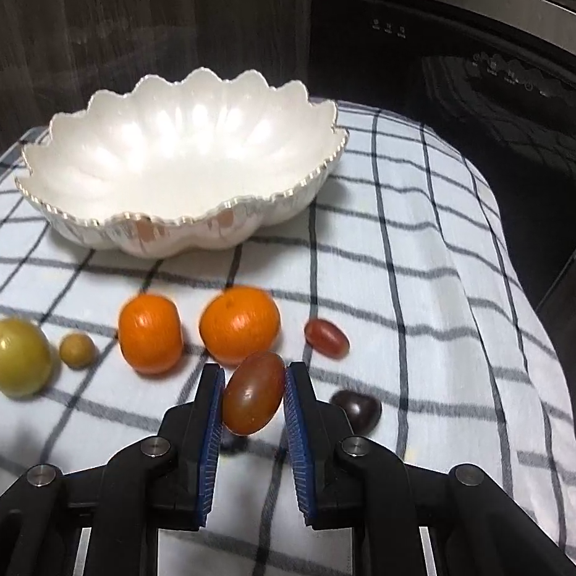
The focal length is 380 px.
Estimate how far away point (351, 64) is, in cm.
59.2
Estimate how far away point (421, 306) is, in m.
0.24
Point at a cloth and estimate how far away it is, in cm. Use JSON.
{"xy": [397, 254], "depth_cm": 27.9}
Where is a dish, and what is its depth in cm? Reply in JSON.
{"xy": [160, 170], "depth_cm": 36.7}
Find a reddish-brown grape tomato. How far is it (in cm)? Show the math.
Position in the image: (253, 396)
Edges: (229, 382), (279, 405)
Apparent size = sqrt((279 - 229)^2 + (405 - 382)^2) = 55 px
Actual size ≈ 1.7 cm
Depth = focal length * actual size / apparent size = 380 * 1.7 / 55 = 11.7 cm
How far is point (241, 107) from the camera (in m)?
0.40
